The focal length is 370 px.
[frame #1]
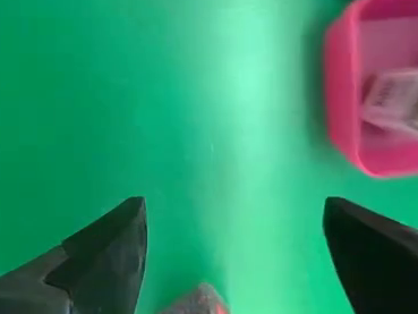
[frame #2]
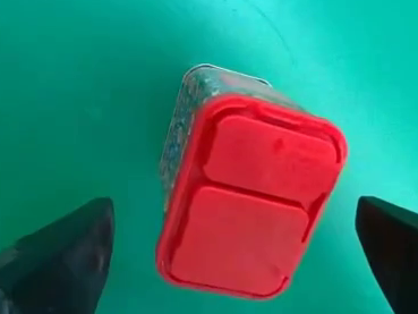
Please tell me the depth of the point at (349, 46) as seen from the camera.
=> 19.1 cm
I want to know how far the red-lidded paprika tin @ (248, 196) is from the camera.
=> 11.4 cm
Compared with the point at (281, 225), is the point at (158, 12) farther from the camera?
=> yes
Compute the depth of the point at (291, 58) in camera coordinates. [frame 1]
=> 31.6 cm
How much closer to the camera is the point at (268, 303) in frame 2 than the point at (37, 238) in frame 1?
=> 8.5 cm
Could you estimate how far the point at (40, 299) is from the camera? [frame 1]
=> 5.2 cm
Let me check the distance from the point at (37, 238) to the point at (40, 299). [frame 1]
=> 31.5 cm
